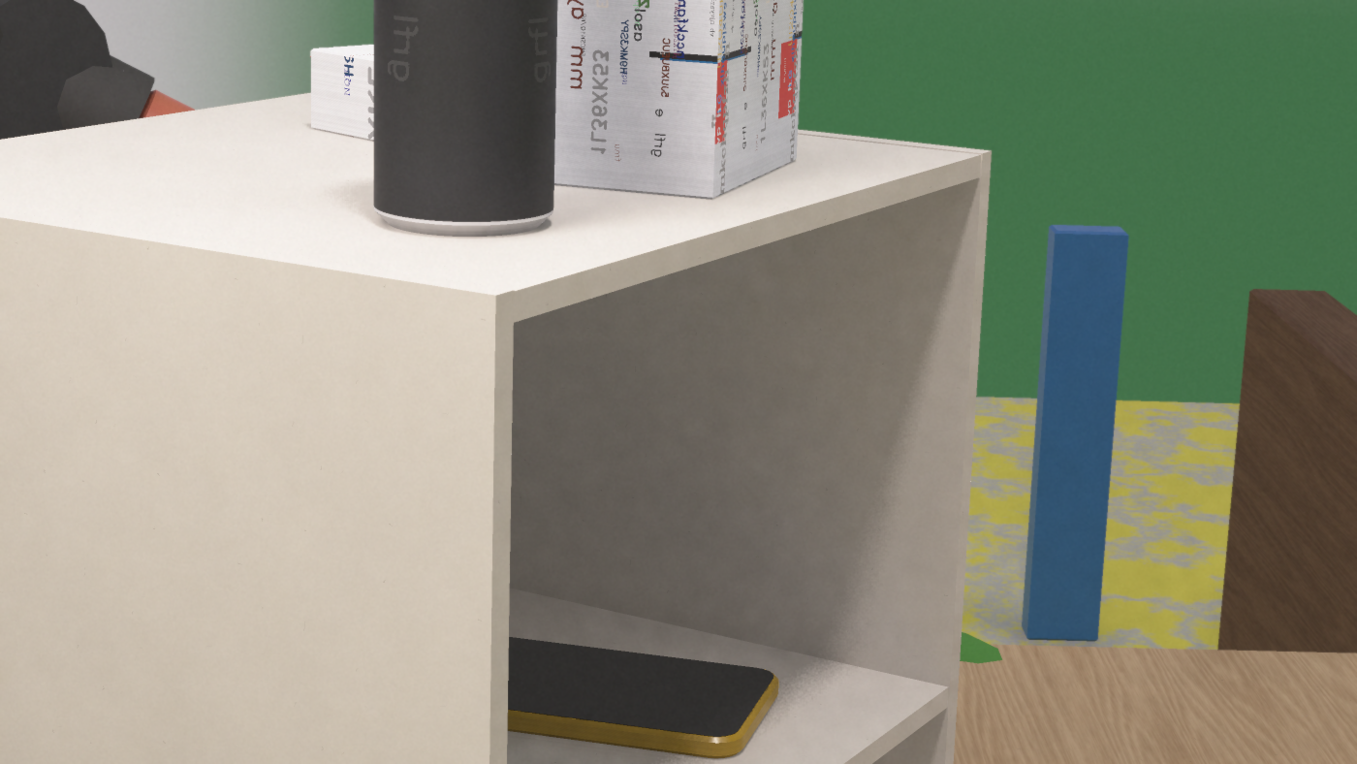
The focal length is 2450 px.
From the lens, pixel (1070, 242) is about 381.4 cm away.
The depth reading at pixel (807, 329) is 94.1 cm.
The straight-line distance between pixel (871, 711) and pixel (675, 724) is 8.4 cm.
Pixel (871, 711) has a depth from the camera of 91.3 cm.
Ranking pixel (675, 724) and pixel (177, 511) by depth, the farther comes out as pixel (675, 724).
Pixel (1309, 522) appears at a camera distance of 273.9 cm.
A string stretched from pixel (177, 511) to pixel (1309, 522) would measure 221.6 cm.
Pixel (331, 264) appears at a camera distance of 65.8 cm.
